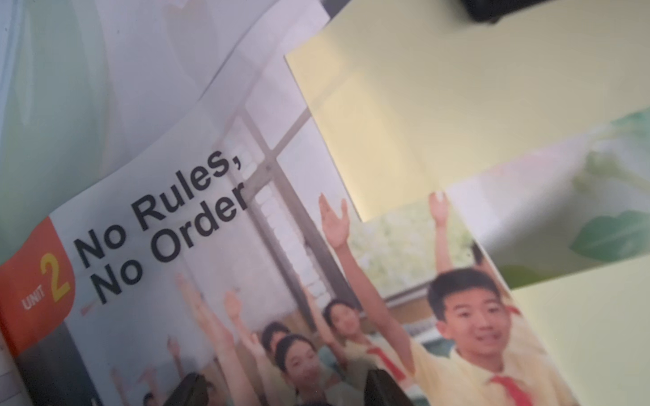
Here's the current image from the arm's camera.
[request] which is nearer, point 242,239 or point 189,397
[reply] point 189,397
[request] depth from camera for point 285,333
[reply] 99mm
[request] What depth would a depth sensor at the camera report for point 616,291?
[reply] 93mm
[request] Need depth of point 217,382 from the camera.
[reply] 100mm
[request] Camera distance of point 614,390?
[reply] 92mm
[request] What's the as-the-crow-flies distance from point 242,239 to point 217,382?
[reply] 47mm
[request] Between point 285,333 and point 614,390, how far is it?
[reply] 92mm
